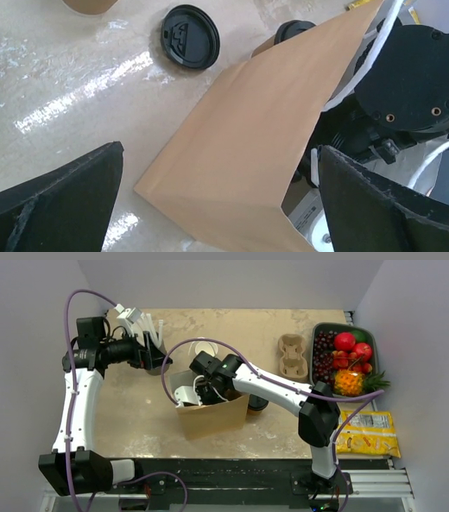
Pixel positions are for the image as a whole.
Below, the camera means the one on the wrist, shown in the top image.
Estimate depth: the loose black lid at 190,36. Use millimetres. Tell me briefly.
The loose black lid at 190,36 is at a depth of 469mm.
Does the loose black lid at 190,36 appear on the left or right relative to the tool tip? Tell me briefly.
To center on the loose black lid at 190,36, the arm must translate left.
